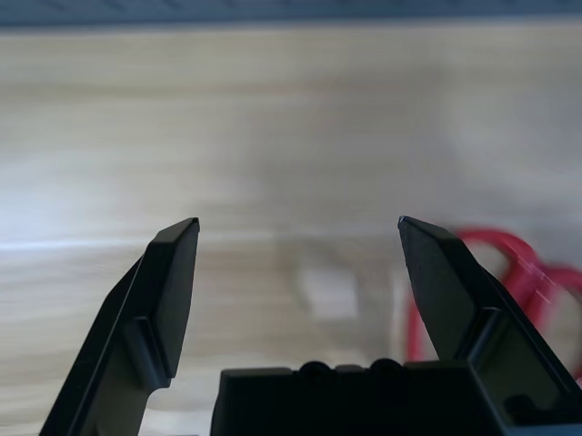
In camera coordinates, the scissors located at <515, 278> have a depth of 16.1cm.
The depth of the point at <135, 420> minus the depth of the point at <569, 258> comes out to -8.3cm.
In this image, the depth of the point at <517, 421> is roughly 6.1cm.
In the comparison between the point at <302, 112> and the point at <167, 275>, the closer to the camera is the point at <167, 275>.
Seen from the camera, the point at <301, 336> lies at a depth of 16.7cm.
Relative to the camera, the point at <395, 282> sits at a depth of 16.7cm.
